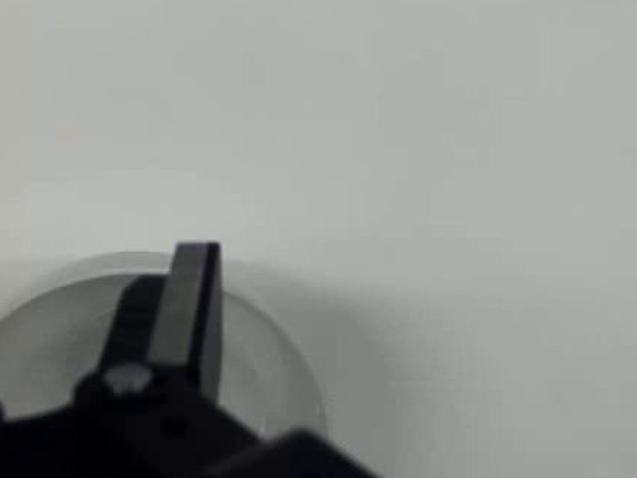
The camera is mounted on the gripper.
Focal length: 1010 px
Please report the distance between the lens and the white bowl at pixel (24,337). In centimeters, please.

35.6 cm.

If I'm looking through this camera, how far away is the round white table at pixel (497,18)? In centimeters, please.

42.8 cm.

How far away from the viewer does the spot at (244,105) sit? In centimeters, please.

42.4 cm.

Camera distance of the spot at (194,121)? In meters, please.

0.423 m.

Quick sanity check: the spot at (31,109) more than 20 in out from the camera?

No.

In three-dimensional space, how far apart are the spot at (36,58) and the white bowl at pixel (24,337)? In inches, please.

4.7 in.

